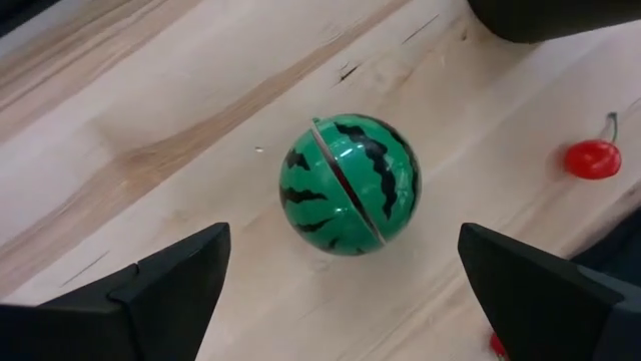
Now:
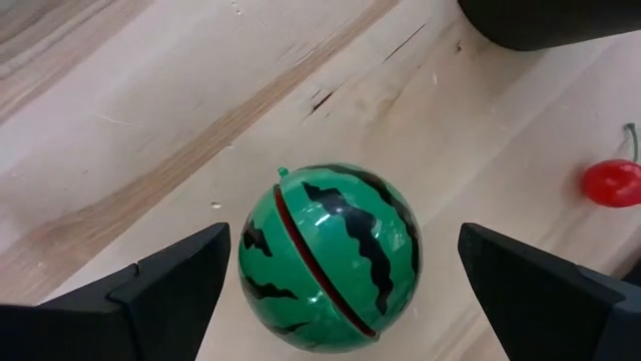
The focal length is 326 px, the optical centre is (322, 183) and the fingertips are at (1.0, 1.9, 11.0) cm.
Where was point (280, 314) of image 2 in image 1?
[310, 214]
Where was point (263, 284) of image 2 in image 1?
[302, 190]
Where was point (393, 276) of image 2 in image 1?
[397, 190]
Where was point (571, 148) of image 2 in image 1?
[557, 130]
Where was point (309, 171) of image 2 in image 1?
[339, 117]
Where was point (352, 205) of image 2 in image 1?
[370, 137]
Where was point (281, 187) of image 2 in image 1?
[317, 127]
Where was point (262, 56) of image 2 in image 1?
[303, 34]
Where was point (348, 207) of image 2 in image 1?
[367, 140]
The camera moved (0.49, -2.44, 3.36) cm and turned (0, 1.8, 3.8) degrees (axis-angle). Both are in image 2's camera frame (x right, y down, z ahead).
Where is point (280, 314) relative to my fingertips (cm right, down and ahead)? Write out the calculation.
Match in image 1: (310, 214)
Lens distortion: small
Corrected for the turn = (310, 214) rotated by (0, -1.8, -3.8) degrees = (302, 215)
Disparity in y = 215 − 314 = -99 px
Pixels from centre = 215 − 183 = 32 px
Depth = (focal length × move down − pixels from centre × move ahead) ÷ disparity = (326 × (-2.44) − 32 × 3.36) ÷ (-99) = (-795.44 − 107.52) ÷ (-99) = -902.96 ÷ (-99) = 9.1 cm
Right of the camera = (x − centre x) × depth ÷ focal length = (280 − 322) × 9.1 ÷ 326 = -1.2 cm
Down from the camera = (y − centre y) × depth ÷ focal length = (314 − 183) × 9.1 ÷ 326 = 3.7 cm
Offset = (right, down, depth) − fingertips = (-1.2, 3.7, 9.1) − (1.0, 1.9, 11.0) = (-2.2, 1.8, -1.9) cm
Is that point where the fingertips would close? maybe
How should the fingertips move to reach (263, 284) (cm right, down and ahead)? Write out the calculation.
Match in image 1: (302, 190)
Lens distortion: small
Corrected for the turn = (302, 190) rotated by (0, -1.8, -3.8) degrees = (292, 192)
Disparity in y = 192 − 284 = -92 px
Pixels from centre = 192 − 183 = 9 px
Depth = (focal length × move down − pixels from centre × move ahead) ÷ disparity = (326 × (-2.44) − 9 × 3.36) ÷ (-92) = (-795.44 − 30.24) ÷ (-92) = -825.68 ÷ (-92) = 9.0 cm
Right of the camera = (x − centre x) × depth ÷ focal length = (263 − 322) × 9.0 ÷ 326 = -1.6 cm
Down from the camera = (y − centre y) × depth ÷ focal length = (284 − 183) × 9.0 ÷ 326 = 2.8 cm
Offset = (right, down, depth) − fingertips = (-1.6, 2.8, 9.0) − (1.0, 1.9, 11.0) = (-2.6, 0.9, -2.0) cm
Is that point where the fingertips would close? maybe
